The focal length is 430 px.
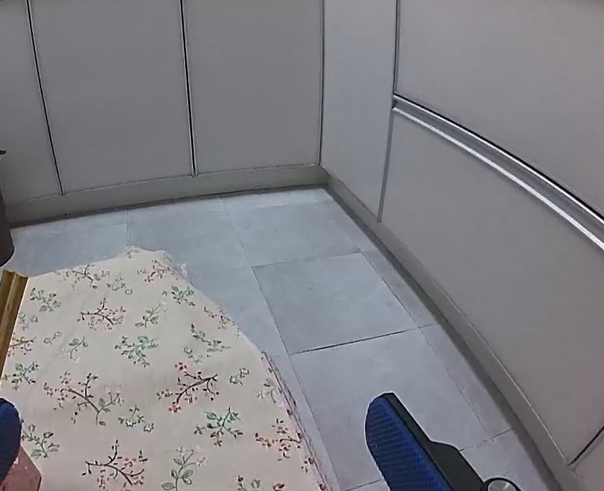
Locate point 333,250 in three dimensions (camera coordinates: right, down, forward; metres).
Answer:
(0.083, 0.013, 1.144)

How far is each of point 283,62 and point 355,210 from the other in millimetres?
477

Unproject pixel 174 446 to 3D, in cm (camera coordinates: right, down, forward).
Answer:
(-10.6, 17.8, 33.8)

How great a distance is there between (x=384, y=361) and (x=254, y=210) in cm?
65.7

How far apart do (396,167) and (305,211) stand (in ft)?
1.303

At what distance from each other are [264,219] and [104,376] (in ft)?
2.989

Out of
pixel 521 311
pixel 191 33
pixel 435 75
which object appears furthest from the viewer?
pixel 191 33

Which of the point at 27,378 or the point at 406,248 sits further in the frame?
the point at 406,248

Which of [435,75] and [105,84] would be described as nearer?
[435,75]

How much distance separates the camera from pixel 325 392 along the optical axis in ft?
2.427

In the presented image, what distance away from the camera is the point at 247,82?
1186 millimetres

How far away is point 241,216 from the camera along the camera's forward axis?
1265 millimetres

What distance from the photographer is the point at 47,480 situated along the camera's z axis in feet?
0.935

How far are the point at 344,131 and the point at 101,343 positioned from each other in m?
0.957

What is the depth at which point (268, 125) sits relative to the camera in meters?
1.282

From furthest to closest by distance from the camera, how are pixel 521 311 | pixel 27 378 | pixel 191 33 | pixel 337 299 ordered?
pixel 191 33 → pixel 337 299 → pixel 521 311 → pixel 27 378

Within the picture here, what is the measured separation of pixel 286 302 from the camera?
0.948 meters

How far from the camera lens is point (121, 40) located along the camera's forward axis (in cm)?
98.9

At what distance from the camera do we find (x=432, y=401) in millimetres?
737

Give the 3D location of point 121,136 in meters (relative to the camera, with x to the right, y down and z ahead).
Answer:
(-0.503, -0.322, 1.131)

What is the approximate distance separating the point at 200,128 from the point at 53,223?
21.41 inches

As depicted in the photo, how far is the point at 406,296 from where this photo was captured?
39.27 inches
